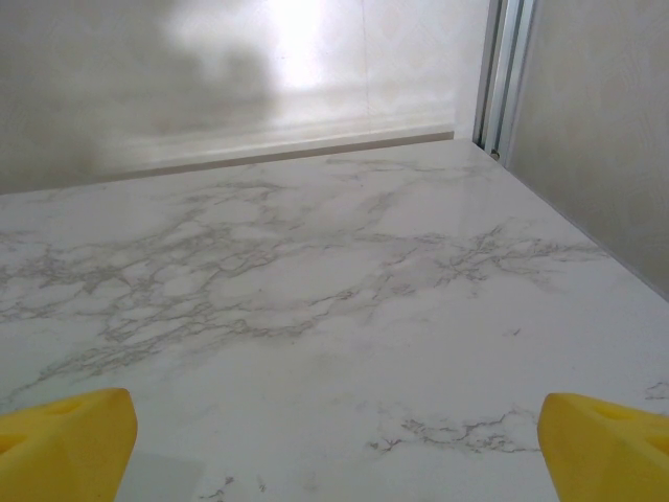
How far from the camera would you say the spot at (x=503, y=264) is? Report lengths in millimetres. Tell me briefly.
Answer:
The depth is 292 millimetres.
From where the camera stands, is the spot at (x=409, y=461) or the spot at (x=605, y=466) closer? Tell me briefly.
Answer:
The spot at (x=605, y=466) is nearer the lens.
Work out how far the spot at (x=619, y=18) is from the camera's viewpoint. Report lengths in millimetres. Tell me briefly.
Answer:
That's 321 millimetres.
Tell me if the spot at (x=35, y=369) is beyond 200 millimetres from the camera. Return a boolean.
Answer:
True
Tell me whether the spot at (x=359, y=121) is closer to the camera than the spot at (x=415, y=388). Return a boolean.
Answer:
False
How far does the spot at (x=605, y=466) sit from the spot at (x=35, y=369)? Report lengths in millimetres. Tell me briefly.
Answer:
approx 279 millimetres
